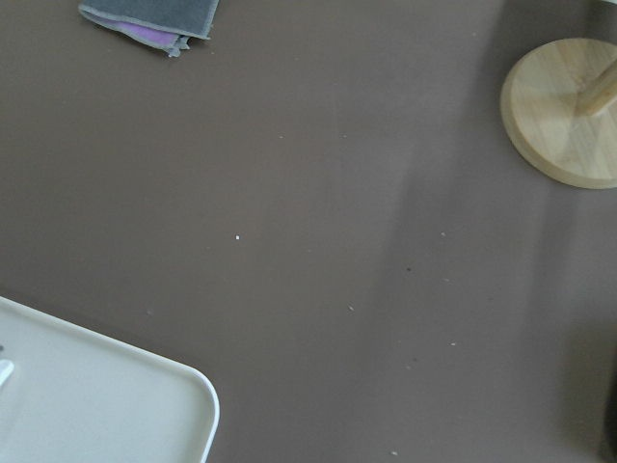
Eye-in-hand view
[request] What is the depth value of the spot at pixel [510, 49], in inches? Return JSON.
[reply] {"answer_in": 17.1}
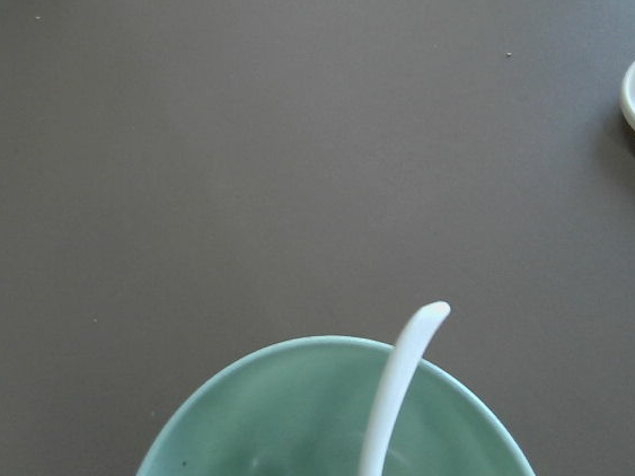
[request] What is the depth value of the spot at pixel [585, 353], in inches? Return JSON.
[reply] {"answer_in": 8.6}
